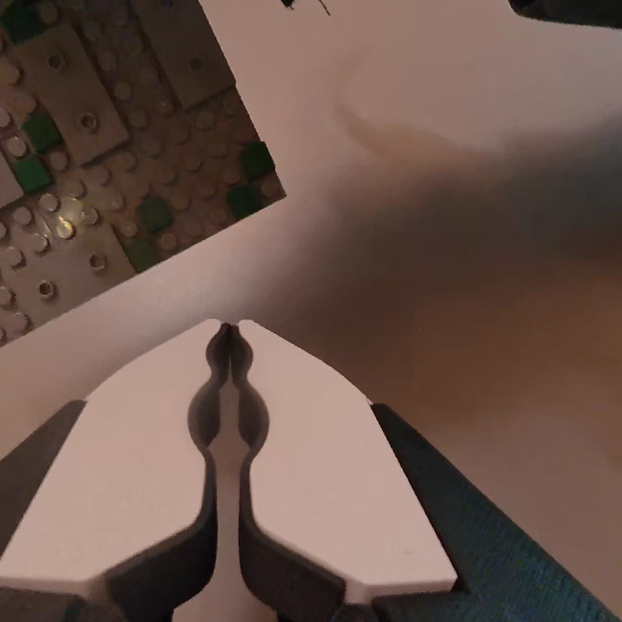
The distance from the camera to the spot at x=416, y=402 is 9 inches.
From the viewpoint of this photo, the spot at x=561, y=340 is 9 inches away.
Of the spot at x=23, y=575 and the spot at x=68, y=81, the camera is farther from the spot at x=68, y=81.
